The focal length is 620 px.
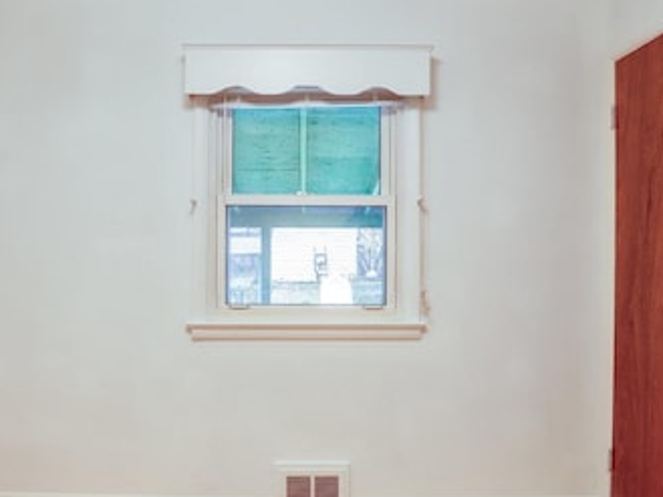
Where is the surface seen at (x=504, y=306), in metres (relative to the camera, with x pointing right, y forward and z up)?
(0.79, 3.15, -0.28)

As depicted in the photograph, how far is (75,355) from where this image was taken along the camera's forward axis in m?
2.83

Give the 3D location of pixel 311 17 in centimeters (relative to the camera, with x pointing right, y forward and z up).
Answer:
(-12, 302, 112)

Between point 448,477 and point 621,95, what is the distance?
194cm

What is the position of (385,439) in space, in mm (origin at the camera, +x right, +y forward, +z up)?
(237, 3046, -918)

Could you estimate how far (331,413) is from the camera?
301 cm

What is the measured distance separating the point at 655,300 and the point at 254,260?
66.7 inches

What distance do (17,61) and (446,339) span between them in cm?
248

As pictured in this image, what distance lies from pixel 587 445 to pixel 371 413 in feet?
3.40

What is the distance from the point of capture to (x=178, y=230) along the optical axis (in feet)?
9.56

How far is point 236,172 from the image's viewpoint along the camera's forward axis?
301cm

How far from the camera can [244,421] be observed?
2951 mm

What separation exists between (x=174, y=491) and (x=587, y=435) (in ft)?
6.55

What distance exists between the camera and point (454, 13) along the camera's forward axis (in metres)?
3.13

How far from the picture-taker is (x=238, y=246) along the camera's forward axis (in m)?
3.02

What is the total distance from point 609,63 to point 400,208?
46.1 inches

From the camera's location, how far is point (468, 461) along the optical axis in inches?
122

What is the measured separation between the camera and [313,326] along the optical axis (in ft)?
9.80
